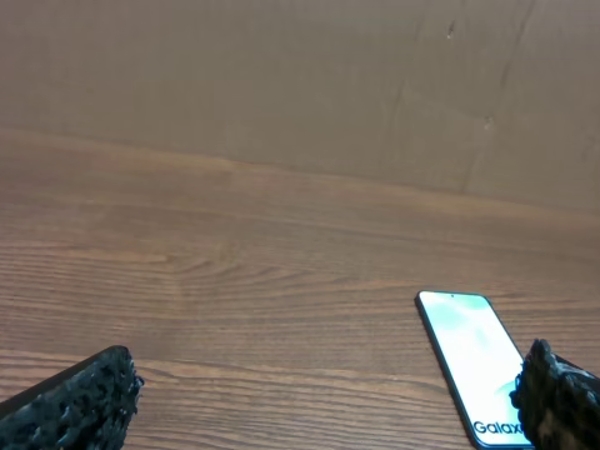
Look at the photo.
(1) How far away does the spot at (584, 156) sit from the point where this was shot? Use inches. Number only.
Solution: 23.9
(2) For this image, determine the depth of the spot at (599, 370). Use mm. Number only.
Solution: 338
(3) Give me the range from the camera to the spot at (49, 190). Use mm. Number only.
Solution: 464
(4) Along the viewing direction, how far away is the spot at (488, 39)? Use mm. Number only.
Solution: 524
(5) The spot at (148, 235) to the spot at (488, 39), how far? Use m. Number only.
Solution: 0.491
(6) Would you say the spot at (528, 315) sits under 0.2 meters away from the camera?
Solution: no
